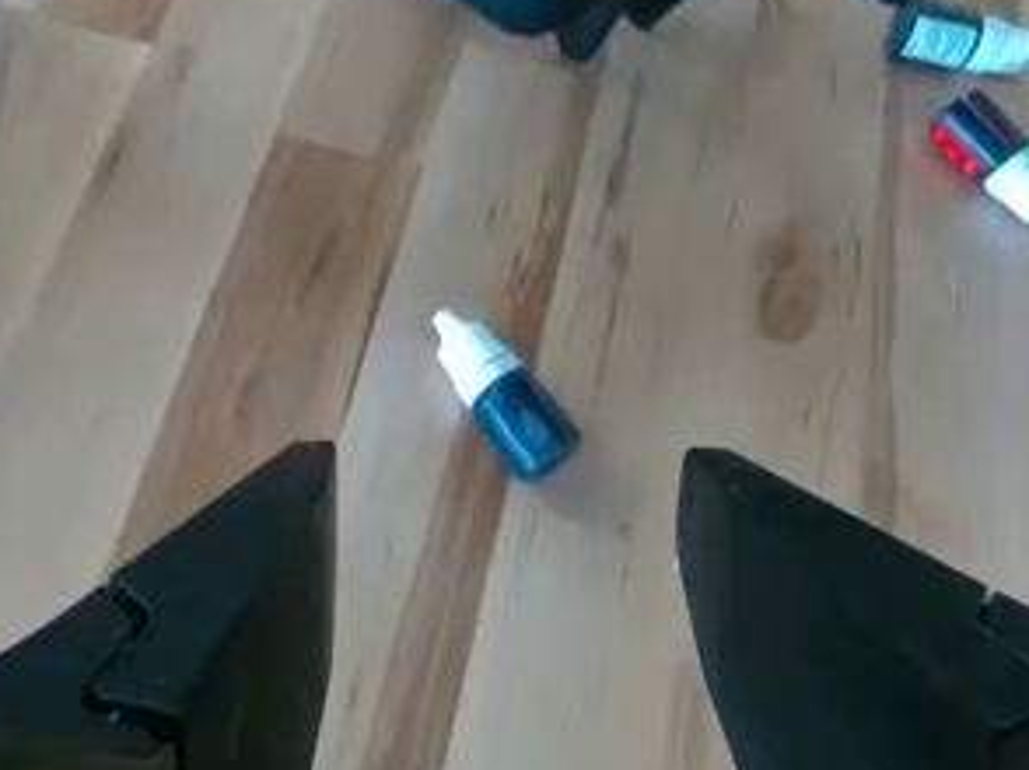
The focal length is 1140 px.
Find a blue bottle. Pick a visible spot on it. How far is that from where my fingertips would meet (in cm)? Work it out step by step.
Where the fingertips would meet: at (530, 505), depth ≈ 11.0 cm
Blue bottle: at (523, 418), depth ≈ 28.3 cm
Ahead = object depth − fingertip depth = 28.3 − 11.0 = 17.3 cm
Right of the fingertips ≈ 1.4 cm
Down from the fingertips ≈ 0.9 cm
Straight-line distance = √(ahead² + right² + down²) = √(17.3² + 1.4² + 0.9²) = 17.4 cm
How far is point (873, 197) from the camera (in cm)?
34.1
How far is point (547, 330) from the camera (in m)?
0.31
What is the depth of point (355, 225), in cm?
31.9
